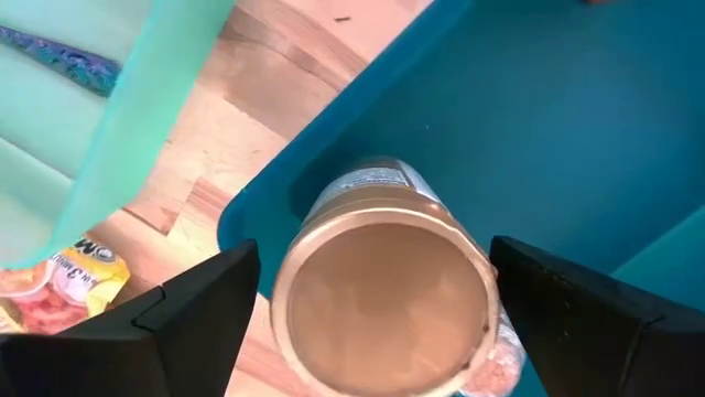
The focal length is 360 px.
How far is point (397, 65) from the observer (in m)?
0.179

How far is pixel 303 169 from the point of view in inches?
7.70

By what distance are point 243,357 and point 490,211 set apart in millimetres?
175

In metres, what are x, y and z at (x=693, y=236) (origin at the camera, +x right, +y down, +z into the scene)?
(0.183, 0.022, 0.190)

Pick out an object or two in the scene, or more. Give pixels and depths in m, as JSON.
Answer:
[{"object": "blue bin", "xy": [573, 121], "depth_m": 0.184}, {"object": "upright can", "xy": [379, 298], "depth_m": 0.089}]

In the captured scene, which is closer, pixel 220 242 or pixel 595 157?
pixel 220 242

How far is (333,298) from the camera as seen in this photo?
90mm

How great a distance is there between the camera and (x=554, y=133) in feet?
0.610

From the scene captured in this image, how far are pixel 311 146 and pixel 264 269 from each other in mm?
78

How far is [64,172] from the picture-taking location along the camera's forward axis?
0.202 metres

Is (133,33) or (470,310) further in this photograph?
(133,33)

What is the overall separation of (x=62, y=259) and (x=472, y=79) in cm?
22.5

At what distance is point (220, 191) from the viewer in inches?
7.94

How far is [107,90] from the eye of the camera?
18.8 cm

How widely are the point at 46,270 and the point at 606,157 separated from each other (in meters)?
0.291

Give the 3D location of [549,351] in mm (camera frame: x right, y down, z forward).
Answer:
(46, 36, 82)

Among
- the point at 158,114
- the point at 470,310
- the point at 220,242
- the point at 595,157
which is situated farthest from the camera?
the point at 595,157

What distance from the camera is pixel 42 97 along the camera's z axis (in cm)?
19.3
